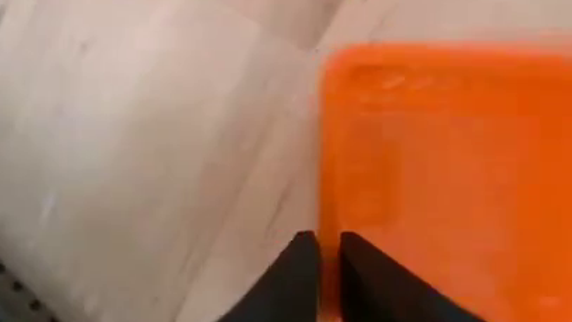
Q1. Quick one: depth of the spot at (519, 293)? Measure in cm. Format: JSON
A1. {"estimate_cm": 15.9}

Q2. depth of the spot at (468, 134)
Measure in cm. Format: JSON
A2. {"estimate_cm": 15.5}

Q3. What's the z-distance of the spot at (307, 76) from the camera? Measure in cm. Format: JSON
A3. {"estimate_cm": 15.4}

